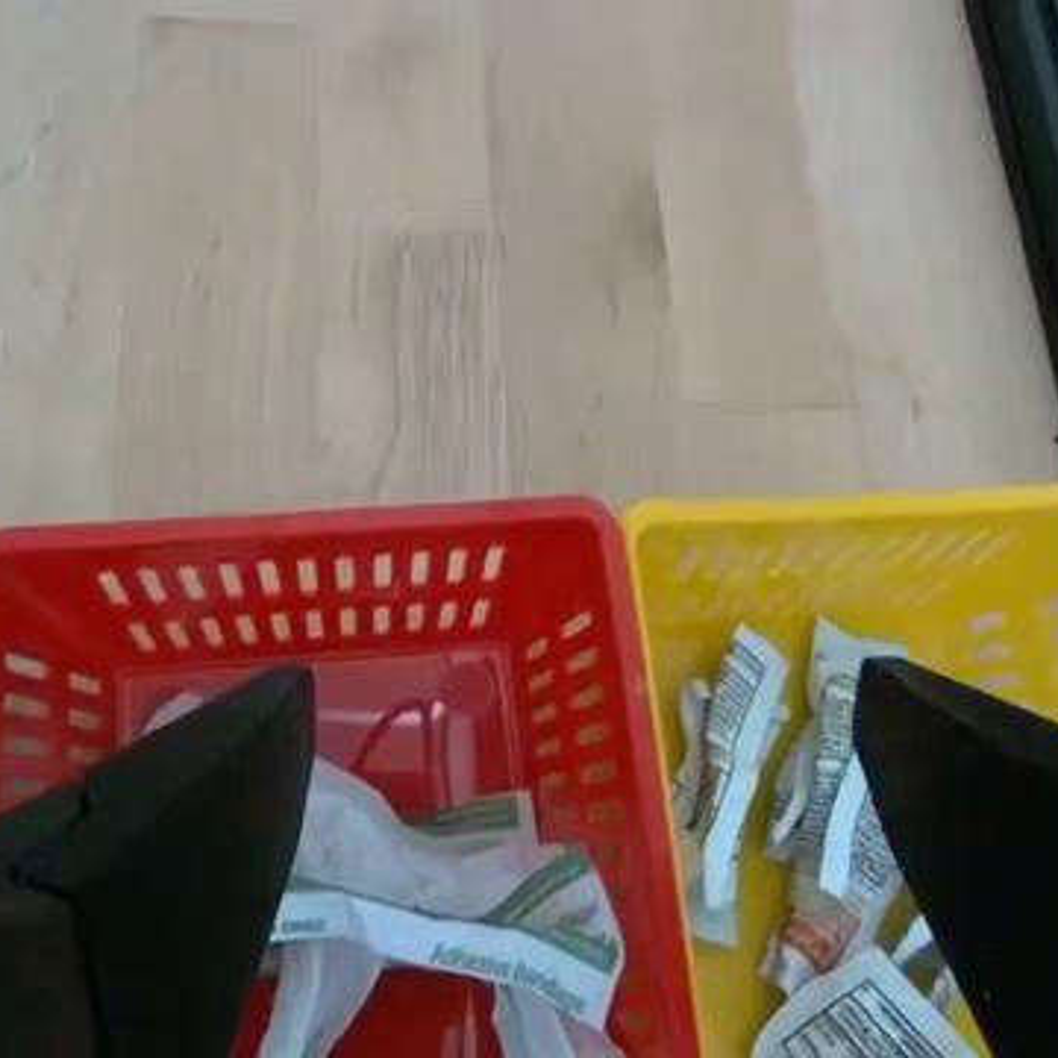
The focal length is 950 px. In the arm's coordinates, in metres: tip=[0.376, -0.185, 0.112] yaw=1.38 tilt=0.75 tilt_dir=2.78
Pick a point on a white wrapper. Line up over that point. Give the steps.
White wrapper: pixel (480, 947)
Spot straight below the gripper: (459, 798)
Gap right in the picture ≈ -0.002 m
Gap up in the picture ≈ -0.028 m
Picture right, in the arm's axes = (cos(yaw), sin(yaw)) = (cos(1.38), sin(1.38)) = (0.190, 0.982)
Picture up, in the arm's axes = (-sin(yaw), cos(yaw)) = (-0.982, 0.190)
Move = gap right * picture right + gap up * picture up = -0.002 * (0.190, 0.982) + (-0.028) * (-0.982, 0.190) = (0.027, -0.007) m
Target = tip + move = (0.376, -0.185) + (0.027, -0.007) = (0.403, -0.192) m
Length of the move = sqrt(0.027^2 + (-0.007)^2) = 0.028 m
Lined up before moving (within 0.02 m)? 0.028 >= 0.02, so no
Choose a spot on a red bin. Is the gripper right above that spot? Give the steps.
Red bin: pixel (283, 592)
Spot straight below the gripper: (459, 798)
Gap right in the picture ≈ -0.039 m
Gap up in the picture ≈ 0.034 m
Picture right, in the arm's axes = (cos(yaw), sin(yaw)) = (cos(1.38), sin(1.38)) = (0.190, 0.982)
Picture up, in the arm's axes = (-sin(yaw), cos(yaw)) = (-0.982, 0.190)
Move = gap right * picture right + gap up * picture up = -0.039 * (0.190, 0.982) + 0.034 * (-0.982, 0.190) = (-0.041, -0.032) m
Target = tip + move = (0.376, -0.185) + (-0.041, -0.032) = (0.335, -0.217) m
Length of the move = sqrt((-0.041)^2 + (-0.032)^2) = 0.052 m
Lined up (within 0.02 m)? 0.052 >= 0.02, so no
